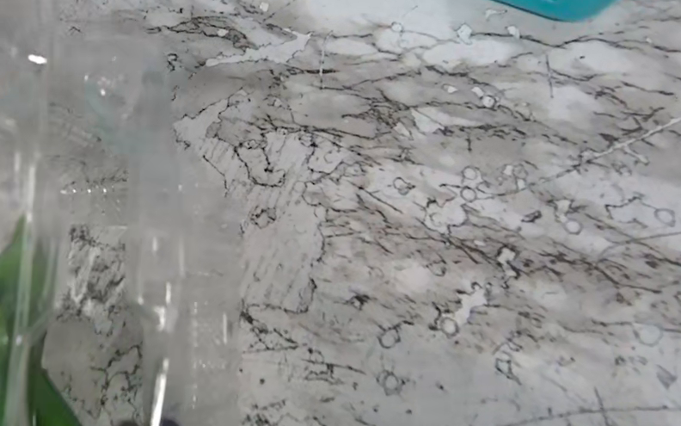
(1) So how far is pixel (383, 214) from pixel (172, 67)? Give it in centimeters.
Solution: About 11.2cm apart.
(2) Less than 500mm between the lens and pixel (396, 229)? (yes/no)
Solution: Yes
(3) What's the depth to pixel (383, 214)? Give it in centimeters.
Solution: 23.7cm from the camera.
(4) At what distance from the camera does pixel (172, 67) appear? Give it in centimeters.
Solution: About 25.7cm.
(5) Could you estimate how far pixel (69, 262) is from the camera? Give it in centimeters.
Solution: The camera is 21.3cm from pixel (69, 262).
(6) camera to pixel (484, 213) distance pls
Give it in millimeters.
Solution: Looks like 241mm.
